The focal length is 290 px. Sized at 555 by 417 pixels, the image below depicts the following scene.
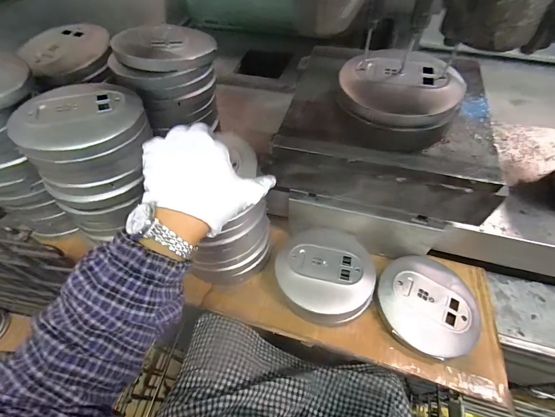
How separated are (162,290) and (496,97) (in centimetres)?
93.9

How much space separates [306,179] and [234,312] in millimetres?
213

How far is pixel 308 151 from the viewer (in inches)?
13.10

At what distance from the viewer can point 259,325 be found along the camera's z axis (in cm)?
39.8

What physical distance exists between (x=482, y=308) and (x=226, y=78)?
0.821 m

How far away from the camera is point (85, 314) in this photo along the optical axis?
0.729 feet

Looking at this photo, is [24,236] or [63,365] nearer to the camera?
[63,365]

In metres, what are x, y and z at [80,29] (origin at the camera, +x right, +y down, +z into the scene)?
(-0.293, -0.267, 0.430)

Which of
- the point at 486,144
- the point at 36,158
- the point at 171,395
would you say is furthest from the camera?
the point at 171,395

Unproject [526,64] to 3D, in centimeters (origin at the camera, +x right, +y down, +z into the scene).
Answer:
(76.7, -44.4, 88.7)

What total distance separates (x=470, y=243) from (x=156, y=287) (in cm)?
57.9

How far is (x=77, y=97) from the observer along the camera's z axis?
1.091ft

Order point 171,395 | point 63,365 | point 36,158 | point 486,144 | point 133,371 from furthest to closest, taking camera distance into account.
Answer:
1. point 171,395
2. point 486,144
3. point 36,158
4. point 133,371
5. point 63,365

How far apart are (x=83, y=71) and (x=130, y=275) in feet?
1.117

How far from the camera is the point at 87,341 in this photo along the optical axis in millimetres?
224

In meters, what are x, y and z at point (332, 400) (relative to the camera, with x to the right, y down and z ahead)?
(0.107, 0.370, 0.557)

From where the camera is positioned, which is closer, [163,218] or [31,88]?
[163,218]

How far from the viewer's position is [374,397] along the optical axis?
55.7 cm

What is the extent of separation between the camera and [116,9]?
0.688 meters

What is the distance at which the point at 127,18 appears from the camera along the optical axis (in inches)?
28.41

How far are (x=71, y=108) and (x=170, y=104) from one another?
0.117 meters

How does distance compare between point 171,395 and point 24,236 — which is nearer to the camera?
point 24,236

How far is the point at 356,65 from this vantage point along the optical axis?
1.134 feet
